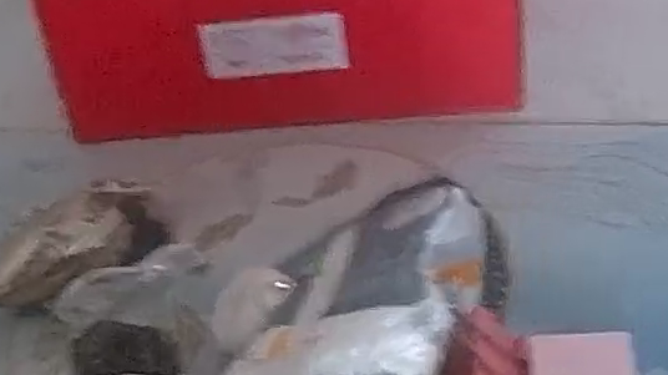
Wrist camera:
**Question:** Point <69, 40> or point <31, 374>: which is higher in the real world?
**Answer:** point <69, 40>

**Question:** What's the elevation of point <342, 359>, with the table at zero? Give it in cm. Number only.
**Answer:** 6.6

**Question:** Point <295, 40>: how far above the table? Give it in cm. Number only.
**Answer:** 6.0

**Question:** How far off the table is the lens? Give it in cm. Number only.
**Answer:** 28.9

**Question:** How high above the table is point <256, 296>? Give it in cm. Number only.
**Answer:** 2.8

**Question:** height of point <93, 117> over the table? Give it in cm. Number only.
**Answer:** 1.9

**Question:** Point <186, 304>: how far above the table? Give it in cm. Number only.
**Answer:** 0.0

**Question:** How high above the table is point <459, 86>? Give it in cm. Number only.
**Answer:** 1.9

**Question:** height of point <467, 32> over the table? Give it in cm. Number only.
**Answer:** 5.5

